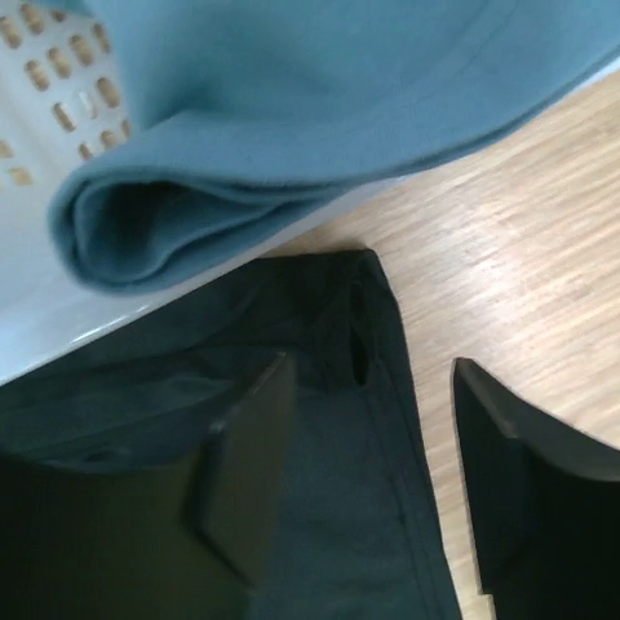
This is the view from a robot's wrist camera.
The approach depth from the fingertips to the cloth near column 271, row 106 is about 0.6 cm.
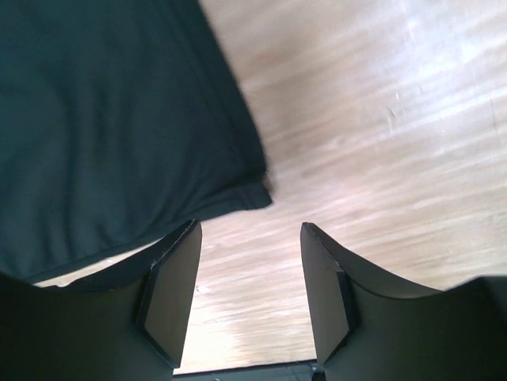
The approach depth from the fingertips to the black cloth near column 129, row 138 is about 5.6 cm.
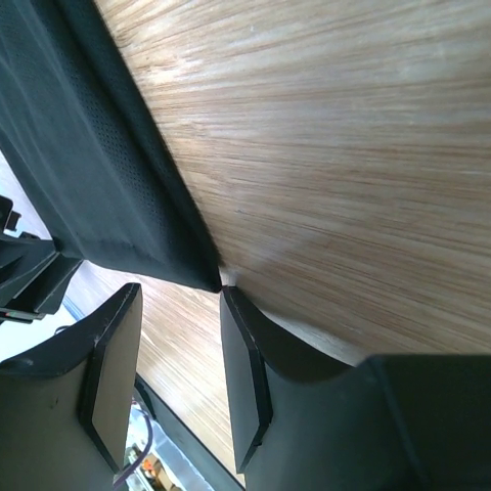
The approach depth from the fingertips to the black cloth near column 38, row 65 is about 7.1 cm.
